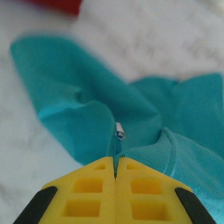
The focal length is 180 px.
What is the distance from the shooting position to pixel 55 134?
259mm

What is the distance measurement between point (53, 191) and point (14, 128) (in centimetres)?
21.8

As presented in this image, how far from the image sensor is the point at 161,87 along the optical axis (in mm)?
386

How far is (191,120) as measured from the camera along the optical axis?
1.323 ft

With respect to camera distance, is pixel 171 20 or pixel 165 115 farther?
pixel 171 20

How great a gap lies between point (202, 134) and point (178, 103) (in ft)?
0.302

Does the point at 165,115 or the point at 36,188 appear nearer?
the point at 36,188

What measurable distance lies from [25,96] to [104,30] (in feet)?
0.614

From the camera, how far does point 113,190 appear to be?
6.7cm

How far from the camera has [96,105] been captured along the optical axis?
0.250m

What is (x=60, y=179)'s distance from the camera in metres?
0.071

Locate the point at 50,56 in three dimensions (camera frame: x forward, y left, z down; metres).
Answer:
(0.278, 0.093, -0.085)

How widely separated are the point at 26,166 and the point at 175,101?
1.016 ft

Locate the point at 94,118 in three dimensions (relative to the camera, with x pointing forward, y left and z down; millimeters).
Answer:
(241, 22, 8)

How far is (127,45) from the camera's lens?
1.189 ft

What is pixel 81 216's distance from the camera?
62 millimetres

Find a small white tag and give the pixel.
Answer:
(120, 133)

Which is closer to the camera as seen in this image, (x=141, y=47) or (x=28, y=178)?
(x=28, y=178)
